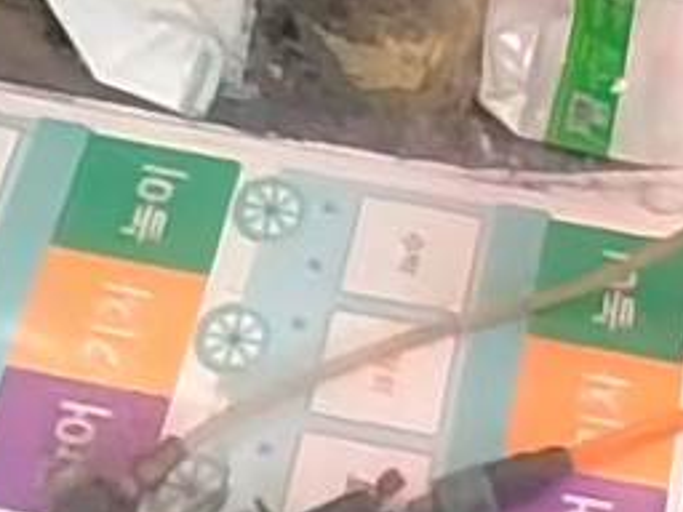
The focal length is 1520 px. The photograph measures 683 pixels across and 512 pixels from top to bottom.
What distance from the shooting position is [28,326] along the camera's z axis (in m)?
0.824

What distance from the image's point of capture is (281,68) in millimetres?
888

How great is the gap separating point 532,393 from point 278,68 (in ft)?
0.800

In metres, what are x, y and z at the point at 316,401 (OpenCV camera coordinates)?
(-0.012, 0.075, 0.801)

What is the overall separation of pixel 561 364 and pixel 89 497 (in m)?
0.248

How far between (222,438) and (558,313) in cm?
19.0

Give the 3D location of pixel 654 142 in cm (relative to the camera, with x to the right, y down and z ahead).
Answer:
(18.3, -6.6, 87.5)

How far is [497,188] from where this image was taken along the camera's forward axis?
86.3cm

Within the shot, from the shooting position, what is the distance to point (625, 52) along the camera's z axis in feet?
3.025

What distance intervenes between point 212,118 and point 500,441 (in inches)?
10.01

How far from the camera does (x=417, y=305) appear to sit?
829 mm

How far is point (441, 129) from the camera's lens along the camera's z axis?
88.0cm

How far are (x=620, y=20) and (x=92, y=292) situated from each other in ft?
1.157

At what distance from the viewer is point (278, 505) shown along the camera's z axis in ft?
2.557

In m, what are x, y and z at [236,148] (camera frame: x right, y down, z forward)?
(-0.058, -0.061, 0.876)

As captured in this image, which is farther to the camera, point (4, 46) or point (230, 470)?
point (4, 46)

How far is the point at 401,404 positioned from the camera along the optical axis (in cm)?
79.8

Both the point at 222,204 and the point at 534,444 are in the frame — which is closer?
the point at 534,444

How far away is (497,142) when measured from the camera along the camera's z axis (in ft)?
2.863

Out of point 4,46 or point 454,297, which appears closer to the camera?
point 454,297

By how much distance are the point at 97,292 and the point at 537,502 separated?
0.852 feet
